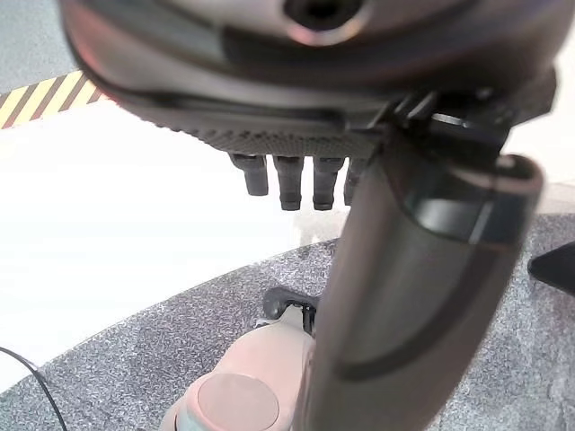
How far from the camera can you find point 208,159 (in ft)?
1.761

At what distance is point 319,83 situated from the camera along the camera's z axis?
0.165 ft

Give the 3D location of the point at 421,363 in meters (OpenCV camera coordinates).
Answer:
(0.028, 0.031, 0.062)

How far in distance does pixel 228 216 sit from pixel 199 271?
0.118 meters

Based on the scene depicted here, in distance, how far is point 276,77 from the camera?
0.050m

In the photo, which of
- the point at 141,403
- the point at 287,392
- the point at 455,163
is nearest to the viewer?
the point at 455,163

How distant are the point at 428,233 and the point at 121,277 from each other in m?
0.590

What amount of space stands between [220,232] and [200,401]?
37.9 centimetres

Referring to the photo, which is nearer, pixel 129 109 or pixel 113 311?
pixel 129 109

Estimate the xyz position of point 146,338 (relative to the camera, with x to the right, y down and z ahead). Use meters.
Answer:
(-0.279, 0.205, 0.502)

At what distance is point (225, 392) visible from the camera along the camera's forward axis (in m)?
0.184

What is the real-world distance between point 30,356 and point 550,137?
111.9 centimetres

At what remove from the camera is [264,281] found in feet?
1.711

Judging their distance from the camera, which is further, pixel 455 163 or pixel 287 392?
pixel 287 392

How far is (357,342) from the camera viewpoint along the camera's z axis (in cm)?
6.6

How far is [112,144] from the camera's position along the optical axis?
538 mm

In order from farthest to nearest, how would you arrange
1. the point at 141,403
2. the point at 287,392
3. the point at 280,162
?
the point at 141,403 → the point at 287,392 → the point at 280,162

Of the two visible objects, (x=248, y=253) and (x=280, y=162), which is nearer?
(x=280, y=162)

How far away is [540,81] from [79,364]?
684 mm

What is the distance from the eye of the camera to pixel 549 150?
1.889 ft

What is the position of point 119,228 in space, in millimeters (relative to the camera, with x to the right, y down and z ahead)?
(-343, 3, 522)

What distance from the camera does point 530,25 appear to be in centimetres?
4.4

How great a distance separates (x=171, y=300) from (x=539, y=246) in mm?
734
